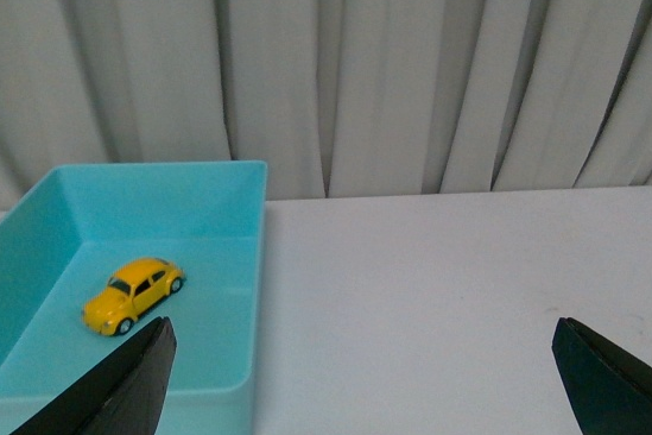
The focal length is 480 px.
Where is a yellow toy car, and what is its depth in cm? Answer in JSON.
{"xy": [145, 281], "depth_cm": 44.4}
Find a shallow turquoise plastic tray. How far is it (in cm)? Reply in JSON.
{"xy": [13, 342], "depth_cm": 43.2}
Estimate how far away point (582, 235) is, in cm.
62.1
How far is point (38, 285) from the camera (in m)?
0.474
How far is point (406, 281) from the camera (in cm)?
52.6
